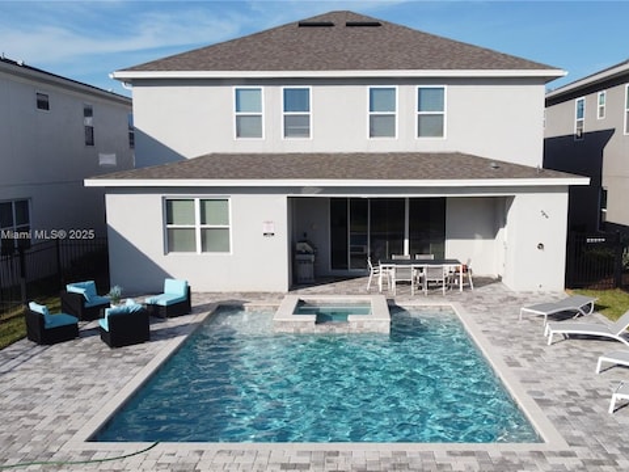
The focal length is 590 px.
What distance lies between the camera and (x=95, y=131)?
25.7 meters

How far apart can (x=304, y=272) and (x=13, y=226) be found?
31.3 ft

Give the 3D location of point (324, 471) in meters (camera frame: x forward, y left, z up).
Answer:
(7.13, -0.12, -2.86)

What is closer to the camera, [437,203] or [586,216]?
[437,203]

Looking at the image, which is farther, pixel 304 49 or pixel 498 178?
pixel 304 49

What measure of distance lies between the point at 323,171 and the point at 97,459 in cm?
1119

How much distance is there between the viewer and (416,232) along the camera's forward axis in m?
19.6

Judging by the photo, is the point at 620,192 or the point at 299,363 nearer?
the point at 299,363

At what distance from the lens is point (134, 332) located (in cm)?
1268

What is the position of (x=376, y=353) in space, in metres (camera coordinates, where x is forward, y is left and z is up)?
(12.43, -1.33, -2.50)

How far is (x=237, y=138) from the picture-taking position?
19508mm

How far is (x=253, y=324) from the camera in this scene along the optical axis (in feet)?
48.1

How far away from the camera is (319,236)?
19.9 metres

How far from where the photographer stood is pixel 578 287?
56.8ft

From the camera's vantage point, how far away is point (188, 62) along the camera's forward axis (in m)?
19.4

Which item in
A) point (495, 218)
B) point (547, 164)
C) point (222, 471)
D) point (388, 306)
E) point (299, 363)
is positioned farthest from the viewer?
point (547, 164)

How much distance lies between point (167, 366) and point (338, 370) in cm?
338

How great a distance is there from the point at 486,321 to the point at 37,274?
14.7 meters

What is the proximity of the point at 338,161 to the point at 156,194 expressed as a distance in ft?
18.1

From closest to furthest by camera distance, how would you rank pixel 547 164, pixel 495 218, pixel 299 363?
pixel 299 363, pixel 495 218, pixel 547 164

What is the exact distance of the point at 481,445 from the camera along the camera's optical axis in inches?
304

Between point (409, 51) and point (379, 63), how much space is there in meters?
1.57

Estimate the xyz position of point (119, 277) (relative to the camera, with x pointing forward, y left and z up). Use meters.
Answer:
(17.71, 5.75, -1.22)
